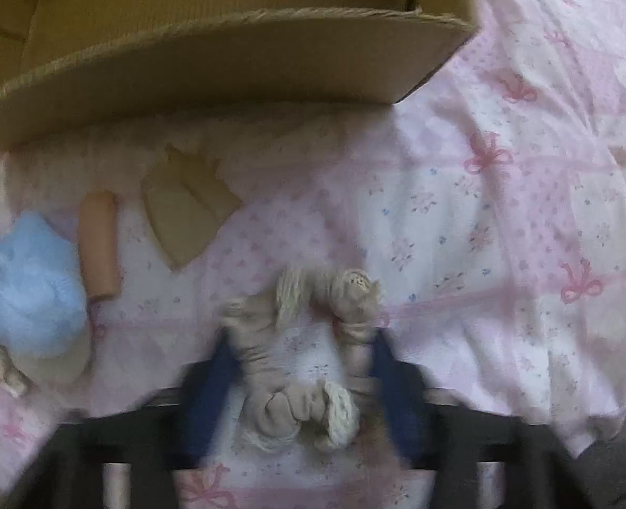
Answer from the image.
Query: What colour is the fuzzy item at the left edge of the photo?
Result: It is light blue.
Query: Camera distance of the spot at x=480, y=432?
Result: 6.2 cm.
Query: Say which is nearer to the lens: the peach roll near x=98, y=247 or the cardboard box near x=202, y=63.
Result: The cardboard box.
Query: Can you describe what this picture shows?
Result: A gripper is reaching over a ring of knotted, off-white material on a patterned fabric, with a few small items and an open box nearby.
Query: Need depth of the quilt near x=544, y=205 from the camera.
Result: 11.5 cm.
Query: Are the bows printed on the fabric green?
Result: No, they're pink.
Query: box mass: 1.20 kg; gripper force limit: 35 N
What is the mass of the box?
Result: The box has a mass of 1.20 kg.
